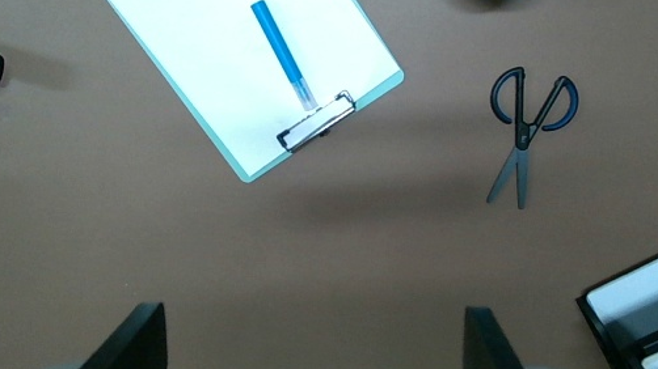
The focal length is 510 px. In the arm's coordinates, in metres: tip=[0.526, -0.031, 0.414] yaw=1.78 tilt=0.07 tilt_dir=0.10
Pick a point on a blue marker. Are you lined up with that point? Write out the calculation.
Blue marker: at (261, 9)
Where the gripper would land: (342, 121)
Error right in the image ≈ -0.083 m
Error up in the image ≈ 0.123 m
Image right, in the arm's axes = (cos(yaw), sin(yaw)) = (cos(1.78), sin(1.78)) = (-0.208, 0.978)
Image up, in the arm's axes = (-sin(yaw), cos(yaw)) = (-0.978, -0.208)
Move = error right * image right + error up * image up = -0.083 * (-0.208, 0.978) + 0.123 * (-0.978, -0.208) = (-0.103, -0.107) m
Target = tip + move = (0.526, -0.031) + (-0.103, -0.107) = (0.423, -0.138) m
Distance to move = sqrt((-0.103)^2 + (-0.107)^2) = 0.149 m
Lined up (within 0.02 m)? 0.149 >= 0.02, so no
